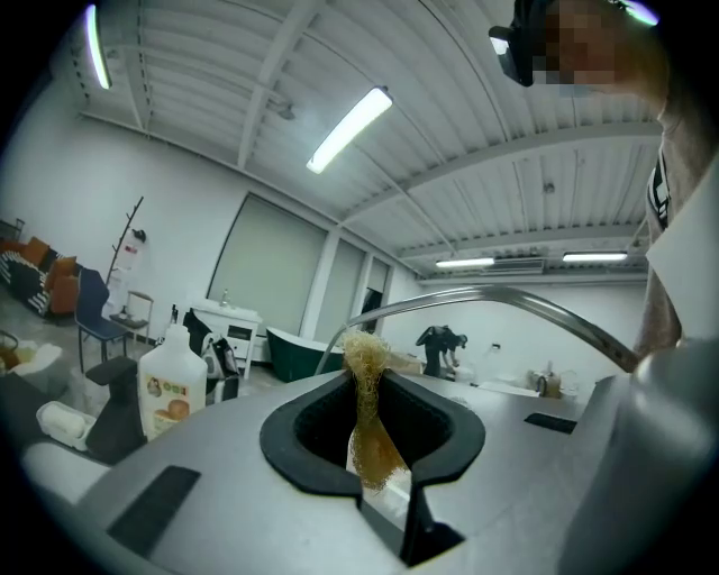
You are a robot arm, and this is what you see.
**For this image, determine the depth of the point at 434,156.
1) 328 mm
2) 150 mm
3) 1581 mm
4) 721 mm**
3) 1581 mm

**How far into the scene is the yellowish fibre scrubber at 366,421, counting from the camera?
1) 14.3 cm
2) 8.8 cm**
2) 8.8 cm

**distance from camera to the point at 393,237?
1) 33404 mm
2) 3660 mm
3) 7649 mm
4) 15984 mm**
2) 3660 mm

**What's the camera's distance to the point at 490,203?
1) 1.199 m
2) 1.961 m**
2) 1.961 m

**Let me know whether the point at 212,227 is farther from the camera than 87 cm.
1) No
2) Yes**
2) Yes

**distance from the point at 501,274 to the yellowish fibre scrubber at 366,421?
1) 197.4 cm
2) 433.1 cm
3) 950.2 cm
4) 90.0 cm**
2) 433.1 cm

